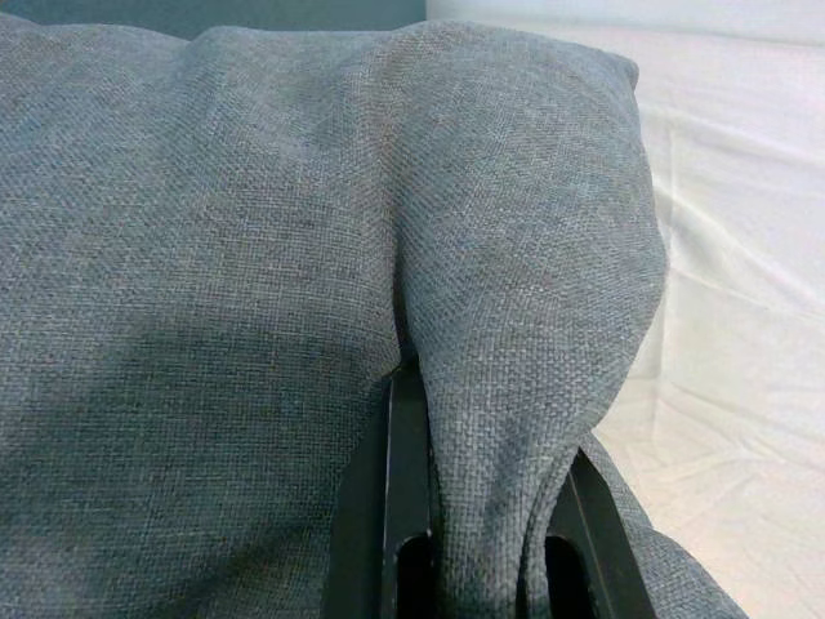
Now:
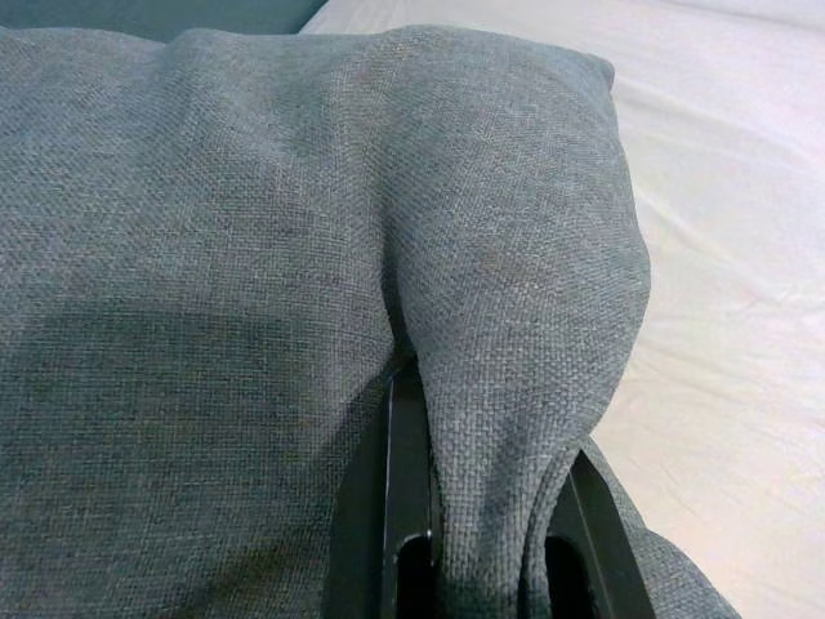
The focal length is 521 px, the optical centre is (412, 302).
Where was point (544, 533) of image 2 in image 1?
on the gripper
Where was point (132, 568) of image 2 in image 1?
moved
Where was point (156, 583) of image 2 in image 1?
moved
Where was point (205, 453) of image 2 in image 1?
moved
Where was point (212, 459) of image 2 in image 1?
moved
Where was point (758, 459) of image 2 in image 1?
out of view
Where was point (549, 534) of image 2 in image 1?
on the gripper
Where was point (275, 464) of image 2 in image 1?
moved
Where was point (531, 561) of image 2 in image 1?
on the gripper
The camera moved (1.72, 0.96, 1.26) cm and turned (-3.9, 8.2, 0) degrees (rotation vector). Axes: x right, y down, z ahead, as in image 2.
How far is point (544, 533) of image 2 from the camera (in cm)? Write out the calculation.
In image 1: it moves with the camera, so can't triangulate
Estimated depth ~ 6.3 cm
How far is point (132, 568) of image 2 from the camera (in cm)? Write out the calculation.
In image 1: it moved, so can't triangulate
Estimated depth ~ 8.2 cm
